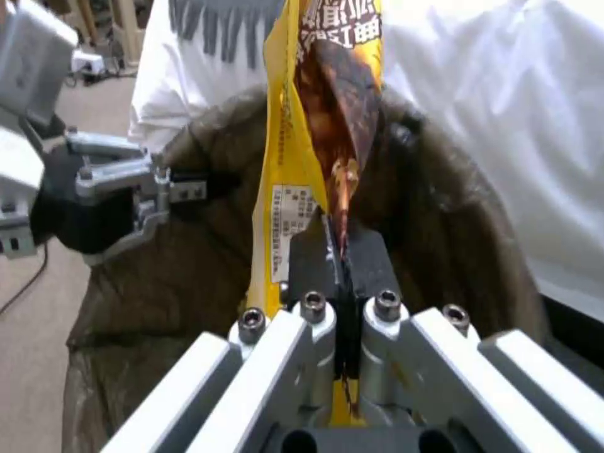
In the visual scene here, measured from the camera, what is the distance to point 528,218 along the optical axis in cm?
37.4

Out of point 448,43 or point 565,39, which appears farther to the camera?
point 448,43

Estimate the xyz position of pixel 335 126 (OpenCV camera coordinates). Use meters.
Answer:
(0.013, -0.032, 0.130)

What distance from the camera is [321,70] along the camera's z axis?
0.423 ft

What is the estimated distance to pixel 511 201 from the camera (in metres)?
0.382

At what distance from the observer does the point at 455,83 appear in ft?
1.310

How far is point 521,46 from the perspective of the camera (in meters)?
0.351

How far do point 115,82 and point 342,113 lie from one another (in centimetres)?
201.3

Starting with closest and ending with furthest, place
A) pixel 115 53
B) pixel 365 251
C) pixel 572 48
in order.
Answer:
pixel 365 251, pixel 572 48, pixel 115 53

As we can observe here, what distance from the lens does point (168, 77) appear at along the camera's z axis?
0.808 m

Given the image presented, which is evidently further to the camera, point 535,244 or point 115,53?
point 115,53

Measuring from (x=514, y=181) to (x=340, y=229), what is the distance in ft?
1.165

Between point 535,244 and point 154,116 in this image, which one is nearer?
point 535,244

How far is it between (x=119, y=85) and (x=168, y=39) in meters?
1.120

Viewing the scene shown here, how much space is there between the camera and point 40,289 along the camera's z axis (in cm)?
73.4

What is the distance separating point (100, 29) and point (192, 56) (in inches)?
91.05

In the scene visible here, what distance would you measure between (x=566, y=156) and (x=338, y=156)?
348 mm

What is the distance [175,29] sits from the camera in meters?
0.794

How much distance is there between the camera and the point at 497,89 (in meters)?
0.370

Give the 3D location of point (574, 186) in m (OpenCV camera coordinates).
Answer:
(0.301, -0.033, 0.338)

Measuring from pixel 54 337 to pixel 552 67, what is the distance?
93.7cm

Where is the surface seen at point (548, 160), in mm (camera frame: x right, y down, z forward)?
(281, -57, 349)

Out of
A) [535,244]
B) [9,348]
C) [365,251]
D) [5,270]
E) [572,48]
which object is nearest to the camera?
[365,251]
